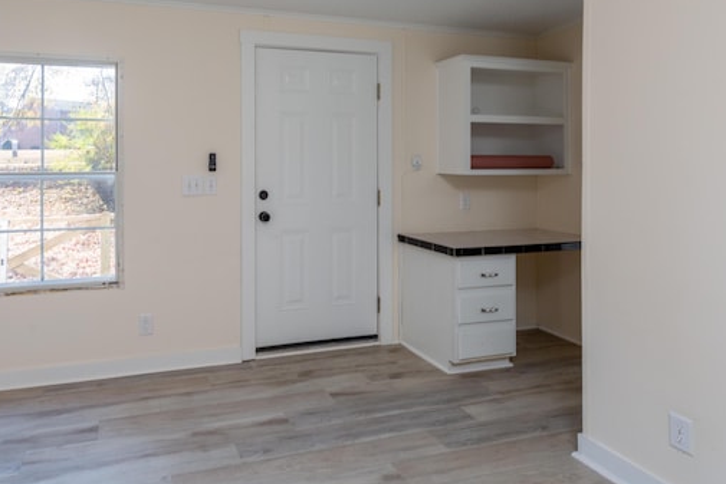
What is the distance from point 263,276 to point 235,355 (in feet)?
1.72

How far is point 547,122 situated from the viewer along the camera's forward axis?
3.99 meters

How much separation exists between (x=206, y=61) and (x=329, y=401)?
6.89 feet

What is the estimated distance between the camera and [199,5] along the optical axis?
11.0 feet

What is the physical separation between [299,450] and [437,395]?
931mm

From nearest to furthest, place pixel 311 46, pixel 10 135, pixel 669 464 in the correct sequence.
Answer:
1. pixel 669 464
2. pixel 10 135
3. pixel 311 46

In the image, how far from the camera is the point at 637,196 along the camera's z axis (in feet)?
7.02

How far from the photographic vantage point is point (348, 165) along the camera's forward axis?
3.85 metres

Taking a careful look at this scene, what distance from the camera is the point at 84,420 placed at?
8.99ft

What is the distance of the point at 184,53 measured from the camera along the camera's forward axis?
3.36 m

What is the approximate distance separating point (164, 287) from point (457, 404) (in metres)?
1.82

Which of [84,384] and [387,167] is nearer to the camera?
[84,384]

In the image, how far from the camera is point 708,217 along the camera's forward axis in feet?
6.20

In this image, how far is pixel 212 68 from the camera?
343 centimetres

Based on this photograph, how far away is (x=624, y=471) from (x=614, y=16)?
170cm

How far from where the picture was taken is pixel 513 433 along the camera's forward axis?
8.86ft

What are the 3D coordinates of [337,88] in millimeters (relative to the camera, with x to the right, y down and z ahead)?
(-171, -1006, 3769)

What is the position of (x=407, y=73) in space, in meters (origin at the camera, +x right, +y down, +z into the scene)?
(0.30, -1.14, 3.94)

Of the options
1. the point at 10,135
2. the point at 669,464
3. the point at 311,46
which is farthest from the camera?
the point at 311,46

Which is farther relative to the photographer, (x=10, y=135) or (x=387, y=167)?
(x=387, y=167)

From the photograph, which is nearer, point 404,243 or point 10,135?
point 10,135

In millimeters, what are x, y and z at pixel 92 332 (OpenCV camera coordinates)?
(-1568, 525, 3300)

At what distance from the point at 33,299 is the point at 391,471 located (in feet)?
7.25
